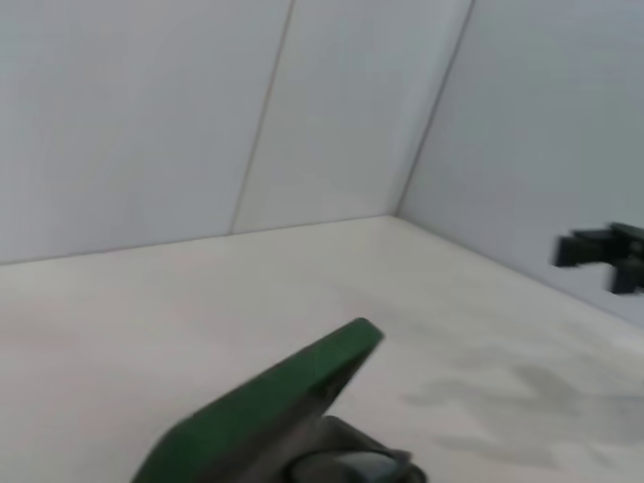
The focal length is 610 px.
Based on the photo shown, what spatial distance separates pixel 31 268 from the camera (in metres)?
0.430

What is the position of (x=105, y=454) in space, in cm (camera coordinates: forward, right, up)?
(28.7, -9.8, -9.8)

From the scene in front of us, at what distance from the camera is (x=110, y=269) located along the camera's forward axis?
1.529ft

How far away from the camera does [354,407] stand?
392mm

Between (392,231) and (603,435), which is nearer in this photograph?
(603,435)

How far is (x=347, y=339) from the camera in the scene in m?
0.287

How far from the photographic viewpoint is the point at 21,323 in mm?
366

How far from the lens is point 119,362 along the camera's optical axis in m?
0.358

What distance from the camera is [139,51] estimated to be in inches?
16.80

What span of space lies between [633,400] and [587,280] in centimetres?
28.4

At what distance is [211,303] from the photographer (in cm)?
46.5

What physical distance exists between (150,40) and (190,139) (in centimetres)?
9.4

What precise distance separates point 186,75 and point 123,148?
75 millimetres

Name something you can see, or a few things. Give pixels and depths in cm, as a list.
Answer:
- pale wall (202, 112): 50.3 cm
- green lid (273, 393): 22.3 cm

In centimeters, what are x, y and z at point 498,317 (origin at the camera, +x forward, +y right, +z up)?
(64.5, 19.2, -7.7)

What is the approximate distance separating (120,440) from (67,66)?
0.232m

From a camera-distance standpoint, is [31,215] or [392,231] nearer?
[31,215]

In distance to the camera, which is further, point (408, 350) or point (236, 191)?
point (236, 191)
